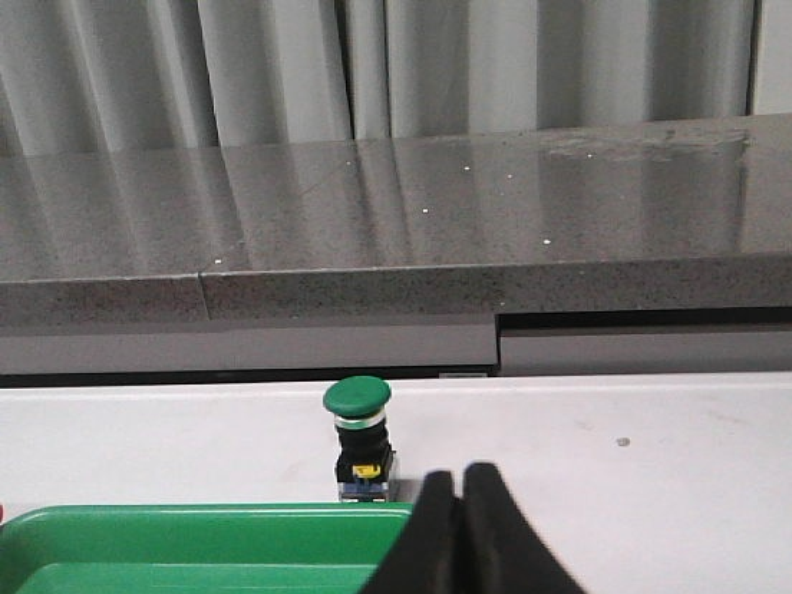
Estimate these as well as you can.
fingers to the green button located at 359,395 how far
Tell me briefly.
From the end effector fingertips to the green button located at 359,395 it is 0.287 meters.
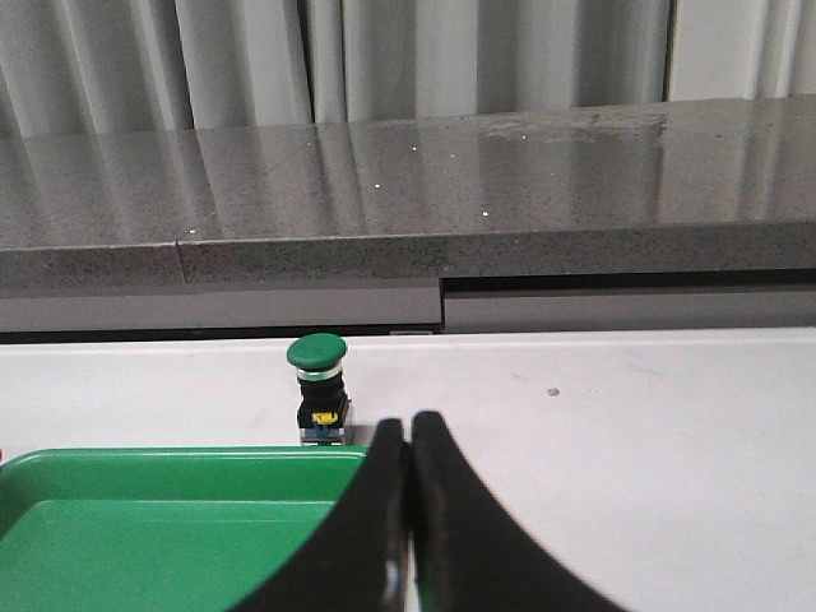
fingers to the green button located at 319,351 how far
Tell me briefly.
From the end effector fingertips to the green button located at 319,351 it is 0.286 meters.
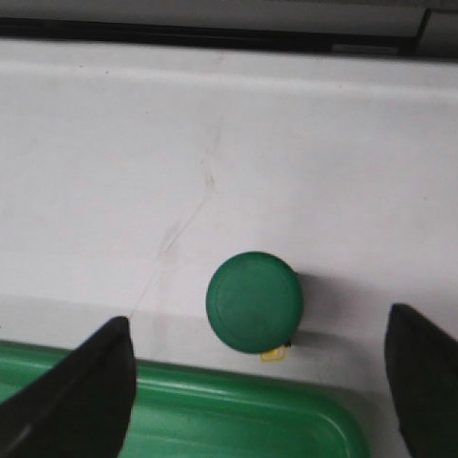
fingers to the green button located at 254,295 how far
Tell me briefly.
From the end effector fingertips to the green button located at 254,295 it is 0.069 meters.
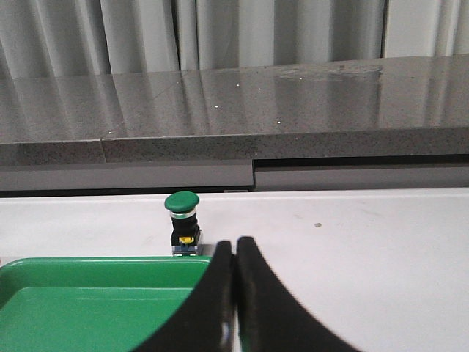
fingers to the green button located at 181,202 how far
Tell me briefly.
From the end effector fingertips to the green button located at 181,202 it is 0.285 meters.
